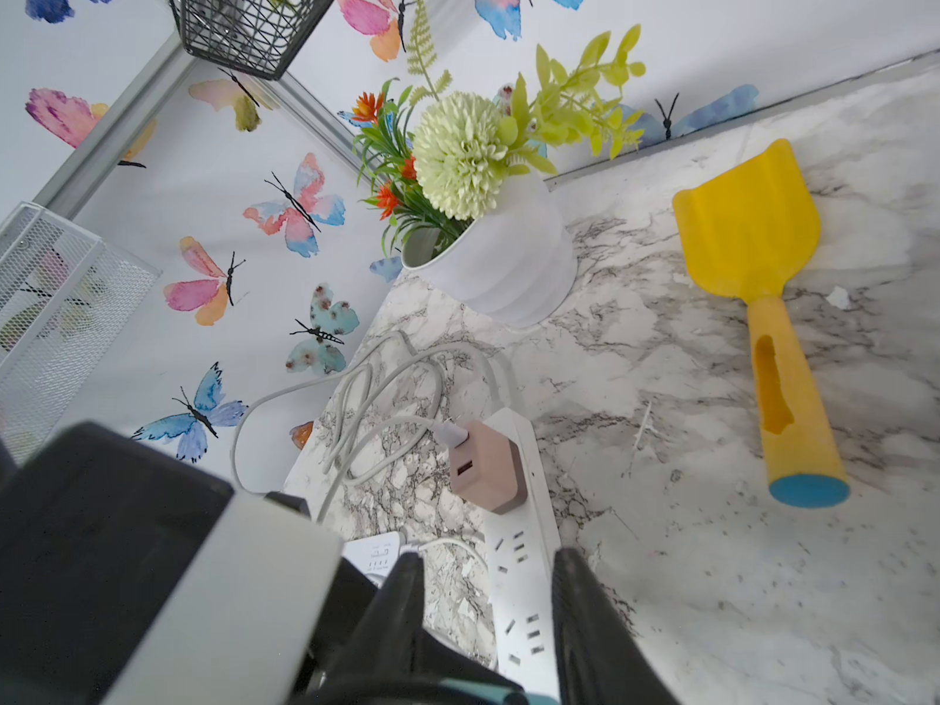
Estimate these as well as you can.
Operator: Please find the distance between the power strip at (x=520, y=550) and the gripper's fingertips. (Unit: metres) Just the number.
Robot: 0.152
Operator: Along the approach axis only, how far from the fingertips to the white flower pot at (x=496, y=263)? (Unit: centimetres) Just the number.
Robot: 22.5
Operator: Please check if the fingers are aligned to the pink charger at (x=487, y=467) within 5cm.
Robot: no
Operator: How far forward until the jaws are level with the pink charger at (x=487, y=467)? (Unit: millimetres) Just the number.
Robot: 114
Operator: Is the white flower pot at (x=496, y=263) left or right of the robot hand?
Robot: right
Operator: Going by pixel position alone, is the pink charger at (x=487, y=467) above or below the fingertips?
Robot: above
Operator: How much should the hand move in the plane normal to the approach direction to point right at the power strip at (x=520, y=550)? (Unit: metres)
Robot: right by 0.024 and down by 0.114
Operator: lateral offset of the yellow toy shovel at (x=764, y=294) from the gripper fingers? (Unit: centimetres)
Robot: right by 15.8
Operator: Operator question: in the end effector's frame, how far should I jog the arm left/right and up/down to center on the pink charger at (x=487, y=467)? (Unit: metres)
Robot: right by 0.005 and down by 0.071
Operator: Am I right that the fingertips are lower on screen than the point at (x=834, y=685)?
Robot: no
